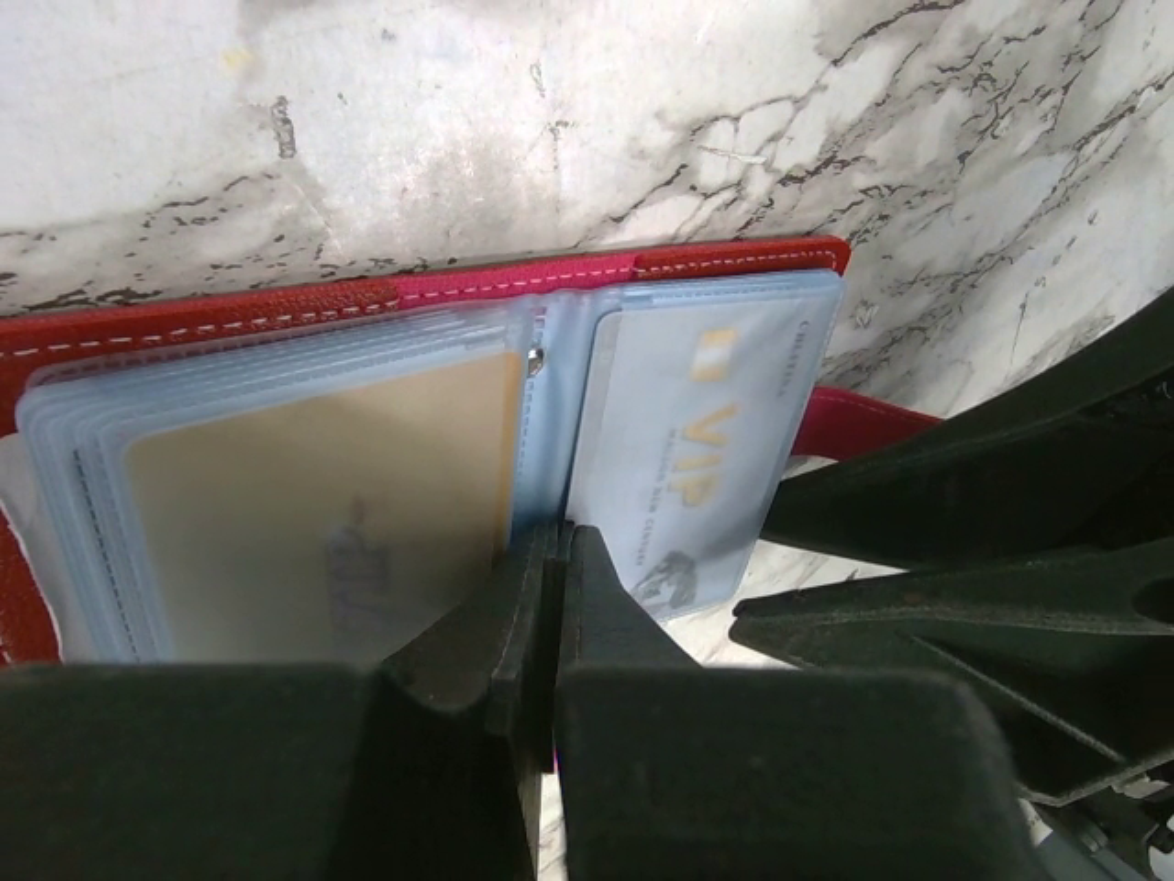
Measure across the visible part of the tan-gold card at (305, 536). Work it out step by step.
True size ≈ 5.3 cm
Endpoints: (152, 574), (509, 488)
Size in the image = √((509 - 152)² + (574 - 488)²) = 367 px
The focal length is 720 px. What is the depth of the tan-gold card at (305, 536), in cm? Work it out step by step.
Distance from the camera = focal length × true size / size in the image = 720 × 5.3 / 367 = 10.4 cm
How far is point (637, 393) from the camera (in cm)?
13.4
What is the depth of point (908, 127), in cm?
15.5
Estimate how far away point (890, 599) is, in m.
0.146
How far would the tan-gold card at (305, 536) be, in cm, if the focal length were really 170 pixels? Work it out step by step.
Distance from the camera = focal length × true size / size in the image = 170 × 5.3 / 367 = 2.5 cm
